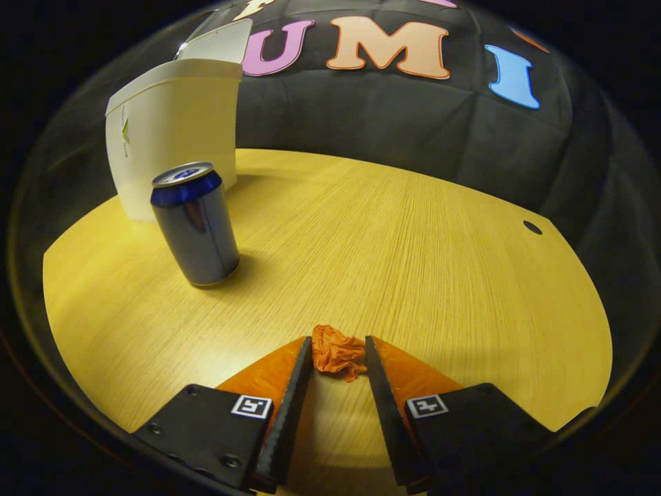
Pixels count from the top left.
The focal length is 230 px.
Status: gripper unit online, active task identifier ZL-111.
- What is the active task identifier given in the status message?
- The active task identifier is ZL-111.
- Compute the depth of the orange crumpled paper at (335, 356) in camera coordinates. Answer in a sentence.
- The orange crumpled paper at (335, 356) has a depth from the camera of 5.0 in.
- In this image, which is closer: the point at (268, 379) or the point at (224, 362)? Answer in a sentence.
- For the point at (268, 379) versus the point at (224, 362), closer to the camera is the point at (268, 379).
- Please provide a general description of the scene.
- A gripper with two jaws is positioned over a light wooden table, with a crumpled orange item between its tips. A dark blue can and a white container stand on the left side of the table. Colorful letters are attached to a black backdrop behind it.
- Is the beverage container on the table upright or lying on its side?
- Upright
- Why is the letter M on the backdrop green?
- The letter M is not green; it is a peach-orange color.
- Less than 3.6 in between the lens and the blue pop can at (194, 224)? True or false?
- false
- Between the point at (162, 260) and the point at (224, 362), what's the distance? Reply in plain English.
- Straight-line distance, the point at (162, 260) to the point at (224, 362): 7.0 in.
